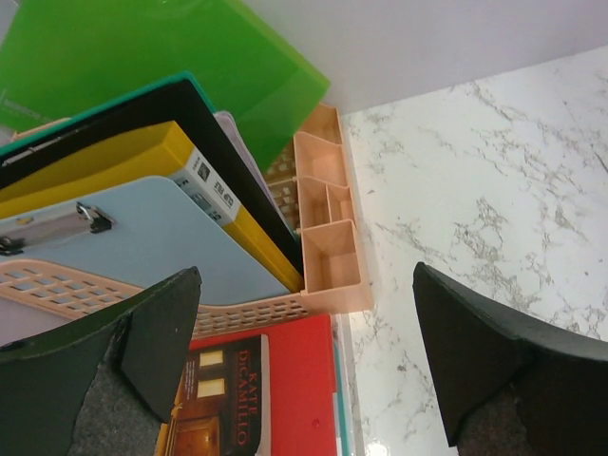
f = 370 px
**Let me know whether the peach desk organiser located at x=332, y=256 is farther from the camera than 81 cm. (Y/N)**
N

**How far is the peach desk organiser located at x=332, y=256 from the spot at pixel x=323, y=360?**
About 14.9 cm

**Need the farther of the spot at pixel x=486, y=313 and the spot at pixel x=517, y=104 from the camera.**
The spot at pixel x=517, y=104

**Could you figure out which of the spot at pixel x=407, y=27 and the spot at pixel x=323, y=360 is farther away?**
The spot at pixel x=407, y=27

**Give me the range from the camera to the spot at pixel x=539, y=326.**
About 8.7 cm

